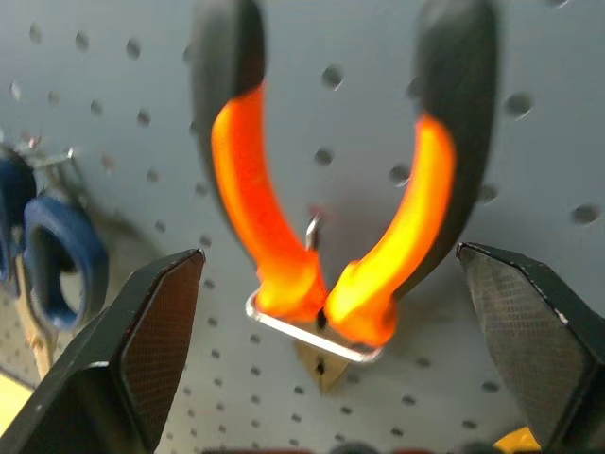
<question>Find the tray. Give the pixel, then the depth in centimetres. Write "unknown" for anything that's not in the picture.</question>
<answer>unknown</answer>
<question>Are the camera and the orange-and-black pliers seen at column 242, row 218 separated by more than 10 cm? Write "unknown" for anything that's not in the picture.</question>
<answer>no</answer>
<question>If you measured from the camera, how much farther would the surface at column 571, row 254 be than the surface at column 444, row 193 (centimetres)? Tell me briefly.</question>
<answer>I'd say 3.9 cm.</answer>
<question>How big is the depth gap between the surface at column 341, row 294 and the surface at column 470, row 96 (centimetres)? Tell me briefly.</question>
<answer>Depth difference is 3.5 cm.</answer>
